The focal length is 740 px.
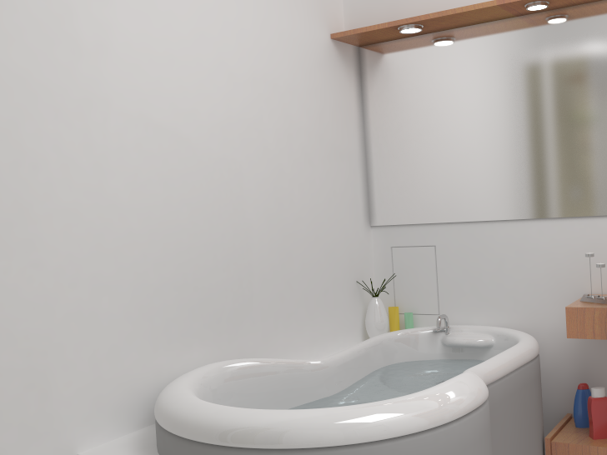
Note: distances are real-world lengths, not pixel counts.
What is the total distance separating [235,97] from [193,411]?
1319 millimetres

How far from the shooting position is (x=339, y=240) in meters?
3.43

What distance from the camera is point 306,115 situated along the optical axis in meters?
3.24

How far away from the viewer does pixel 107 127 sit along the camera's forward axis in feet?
7.62

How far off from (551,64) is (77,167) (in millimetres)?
2018

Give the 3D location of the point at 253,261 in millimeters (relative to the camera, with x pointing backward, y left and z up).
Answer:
(-2888, 195, -132)

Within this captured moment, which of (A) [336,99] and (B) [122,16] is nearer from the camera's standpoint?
(B) [122,16]

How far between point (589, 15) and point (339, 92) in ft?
3.74

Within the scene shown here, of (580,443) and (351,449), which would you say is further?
(580,443)

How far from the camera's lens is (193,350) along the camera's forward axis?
259cm

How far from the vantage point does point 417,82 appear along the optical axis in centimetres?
348

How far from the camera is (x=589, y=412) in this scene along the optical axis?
2.88 meters

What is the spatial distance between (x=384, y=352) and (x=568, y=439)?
32.9 inches

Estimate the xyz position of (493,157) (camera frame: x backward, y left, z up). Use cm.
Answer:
(-329, -85, 31)

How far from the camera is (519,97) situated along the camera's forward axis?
321cm

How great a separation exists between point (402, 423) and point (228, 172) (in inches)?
51.3

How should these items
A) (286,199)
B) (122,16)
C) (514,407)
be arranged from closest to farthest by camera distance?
(122,16)
(514,407)
(286,199)

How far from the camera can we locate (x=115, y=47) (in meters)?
2.36

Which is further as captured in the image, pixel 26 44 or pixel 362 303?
pixel 362 303

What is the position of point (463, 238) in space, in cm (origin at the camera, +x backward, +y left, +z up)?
(-341, -74, -5)

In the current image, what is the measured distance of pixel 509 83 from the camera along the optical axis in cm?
323

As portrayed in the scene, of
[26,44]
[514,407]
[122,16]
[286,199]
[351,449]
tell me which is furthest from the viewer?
[286,199]

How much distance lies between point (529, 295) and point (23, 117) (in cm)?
221
